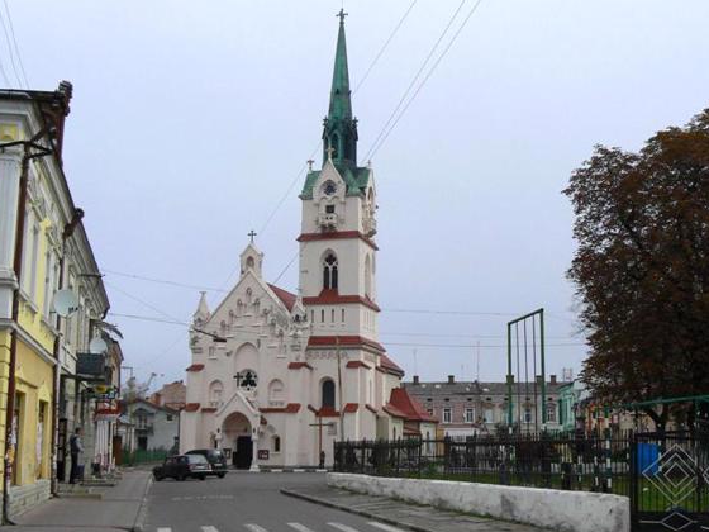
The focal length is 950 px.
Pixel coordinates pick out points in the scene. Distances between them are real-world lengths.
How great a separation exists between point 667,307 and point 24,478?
2247 centimetres

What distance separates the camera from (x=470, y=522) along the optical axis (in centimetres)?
1975

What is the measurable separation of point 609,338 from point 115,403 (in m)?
20.6

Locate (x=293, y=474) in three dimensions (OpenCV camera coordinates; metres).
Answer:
(-4.14, 14.04, 63.54)

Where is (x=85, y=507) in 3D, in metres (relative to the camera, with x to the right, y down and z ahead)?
(-7.00, 6.27, 24.47)

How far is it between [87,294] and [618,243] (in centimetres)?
2120

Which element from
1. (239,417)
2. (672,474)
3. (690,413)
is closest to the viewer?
(672,474)

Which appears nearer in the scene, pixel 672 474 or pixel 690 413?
pixel 672 474

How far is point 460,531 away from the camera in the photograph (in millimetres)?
17997

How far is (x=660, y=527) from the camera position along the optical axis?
15646 mm

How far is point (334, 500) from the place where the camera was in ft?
93.1

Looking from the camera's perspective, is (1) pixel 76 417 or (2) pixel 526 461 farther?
(1) pixel 76 417

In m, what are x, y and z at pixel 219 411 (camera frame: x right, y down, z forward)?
(-11.29, 12.14, 78.99)

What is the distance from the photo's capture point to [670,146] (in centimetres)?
3453

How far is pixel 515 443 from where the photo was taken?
2028 centimetres

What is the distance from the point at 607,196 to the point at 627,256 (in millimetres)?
3064

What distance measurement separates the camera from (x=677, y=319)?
1336 inches

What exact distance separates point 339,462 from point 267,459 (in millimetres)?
41815

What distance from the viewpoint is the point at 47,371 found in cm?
2579

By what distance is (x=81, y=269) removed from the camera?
35.1m

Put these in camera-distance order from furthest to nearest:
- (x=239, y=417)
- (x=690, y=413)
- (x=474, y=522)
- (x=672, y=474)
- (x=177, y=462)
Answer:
1. (x=239, y=417)
2. (x=177, y=462)
3. (x=690, y=413)
4. (x=474, y=522)
5. (x=672, y=474)

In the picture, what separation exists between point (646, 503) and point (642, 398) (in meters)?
21.4

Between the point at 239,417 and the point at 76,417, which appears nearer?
the point at 76,417
